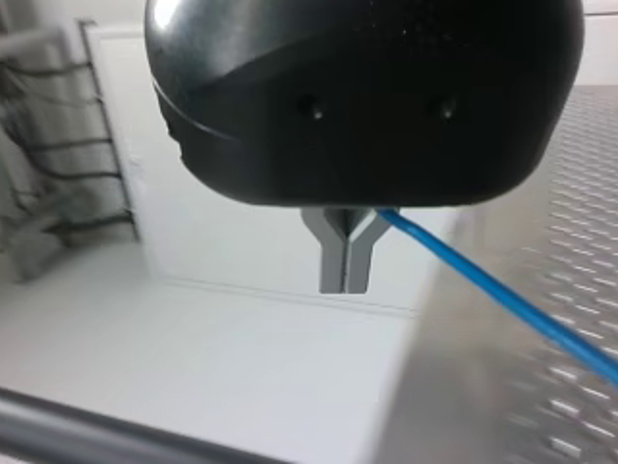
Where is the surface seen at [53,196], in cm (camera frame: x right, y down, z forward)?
(-82.5, -11.5, 189.1)

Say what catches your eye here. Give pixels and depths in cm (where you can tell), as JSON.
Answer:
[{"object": "grey rod", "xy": [29, 426], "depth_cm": 27.2}, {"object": "cable", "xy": [539, 323]}]

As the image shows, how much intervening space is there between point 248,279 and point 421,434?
1400 mm

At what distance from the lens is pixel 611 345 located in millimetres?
251

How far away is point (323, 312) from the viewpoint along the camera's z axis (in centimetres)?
150.9

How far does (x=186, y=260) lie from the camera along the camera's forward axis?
1.65m

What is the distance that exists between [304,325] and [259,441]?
15.64 inches

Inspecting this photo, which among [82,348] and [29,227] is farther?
[29,227]

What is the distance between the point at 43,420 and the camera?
27.3cm

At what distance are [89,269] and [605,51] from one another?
59.27 inches

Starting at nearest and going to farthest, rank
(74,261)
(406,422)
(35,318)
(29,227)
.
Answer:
(406,422) < (35,318) < (29,227) < (74,261)

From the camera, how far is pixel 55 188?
75.63 inches

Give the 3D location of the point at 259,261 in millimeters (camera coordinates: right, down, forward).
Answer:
(-131, 80, 1554)

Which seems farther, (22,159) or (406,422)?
(22,159)

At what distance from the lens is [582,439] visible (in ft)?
0.67

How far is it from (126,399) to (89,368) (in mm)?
176

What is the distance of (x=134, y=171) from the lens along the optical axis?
5.184 feet

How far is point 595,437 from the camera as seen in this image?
20.5cm
